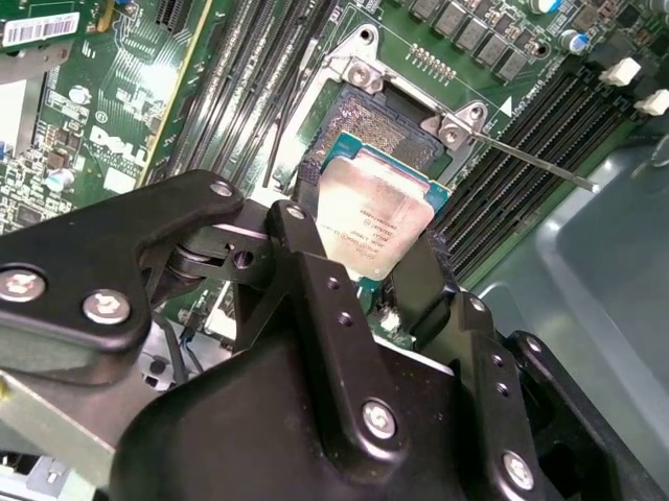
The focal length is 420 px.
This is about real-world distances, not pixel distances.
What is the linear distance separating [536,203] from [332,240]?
0.103 m

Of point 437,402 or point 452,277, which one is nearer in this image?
point 437,402

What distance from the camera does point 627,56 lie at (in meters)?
0.148

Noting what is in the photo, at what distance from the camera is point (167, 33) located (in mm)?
163

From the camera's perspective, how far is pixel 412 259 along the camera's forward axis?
151mm

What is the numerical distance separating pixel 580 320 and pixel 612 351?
0.019m

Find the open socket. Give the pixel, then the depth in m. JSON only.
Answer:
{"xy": [368, 129], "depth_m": 0.177}

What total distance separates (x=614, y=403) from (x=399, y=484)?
0.113 meters

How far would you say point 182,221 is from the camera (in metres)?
0.088

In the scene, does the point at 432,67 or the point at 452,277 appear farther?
the point at 432,67

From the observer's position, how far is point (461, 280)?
221 mm

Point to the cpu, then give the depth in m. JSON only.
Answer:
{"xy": [375, 219], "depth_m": 0.148}

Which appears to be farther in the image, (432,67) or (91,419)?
(432,67)

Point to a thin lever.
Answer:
(546, 166)

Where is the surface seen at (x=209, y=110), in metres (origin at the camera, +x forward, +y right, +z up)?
(0.175, -0.052, 0.059)

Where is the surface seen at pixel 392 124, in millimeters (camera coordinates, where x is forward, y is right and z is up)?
(176, 25, 53)

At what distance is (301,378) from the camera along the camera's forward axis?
0.229ft

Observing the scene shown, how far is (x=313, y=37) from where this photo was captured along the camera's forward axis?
0.161 meters

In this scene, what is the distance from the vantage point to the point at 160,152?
165 mm

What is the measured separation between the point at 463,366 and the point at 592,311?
99mm
